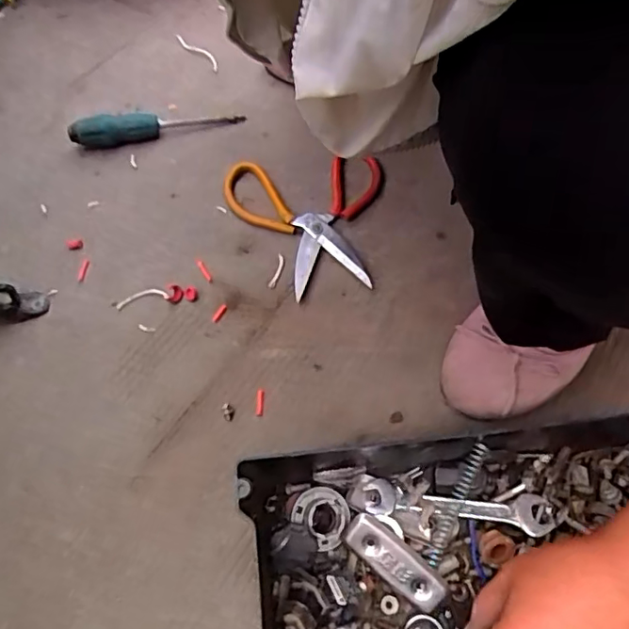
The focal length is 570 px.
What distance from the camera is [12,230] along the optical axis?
0.591m

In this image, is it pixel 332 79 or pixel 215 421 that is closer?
pixel 332 79

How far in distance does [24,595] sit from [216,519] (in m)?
0.149

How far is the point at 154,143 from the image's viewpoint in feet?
2.100

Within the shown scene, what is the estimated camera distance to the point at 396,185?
0.609 m

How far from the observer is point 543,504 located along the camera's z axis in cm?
42.6

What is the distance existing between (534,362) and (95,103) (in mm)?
583

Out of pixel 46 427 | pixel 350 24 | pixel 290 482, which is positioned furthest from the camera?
pixel 46 427

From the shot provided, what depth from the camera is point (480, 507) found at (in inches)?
16.76

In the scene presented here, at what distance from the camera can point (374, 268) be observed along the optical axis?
0.558 m

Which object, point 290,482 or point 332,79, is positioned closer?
point 332,79

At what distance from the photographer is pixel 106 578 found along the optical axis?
1.410 ft

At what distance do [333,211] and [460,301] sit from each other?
161 mm

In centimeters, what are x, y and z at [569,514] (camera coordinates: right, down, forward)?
(18.9, 14.8, 41.9)

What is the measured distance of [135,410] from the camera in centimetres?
49.6

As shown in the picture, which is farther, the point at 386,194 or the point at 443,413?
the point at 386,194

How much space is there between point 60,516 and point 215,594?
5.49 inches

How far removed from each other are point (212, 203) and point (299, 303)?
155 mm

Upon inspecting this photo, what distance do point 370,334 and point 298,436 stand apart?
11.9cm

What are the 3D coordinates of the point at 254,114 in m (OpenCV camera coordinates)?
(-0.071, -0.237, 0.669)

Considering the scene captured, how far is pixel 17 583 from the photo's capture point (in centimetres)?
42.7

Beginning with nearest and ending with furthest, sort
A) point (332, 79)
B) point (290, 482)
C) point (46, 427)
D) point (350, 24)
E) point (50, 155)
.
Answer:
point (350, 24)
point (332, 79)
point (290, 482)
point (46, 427)
point (50, 155)

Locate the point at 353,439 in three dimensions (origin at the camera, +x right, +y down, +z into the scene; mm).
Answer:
(33, 106, 478)
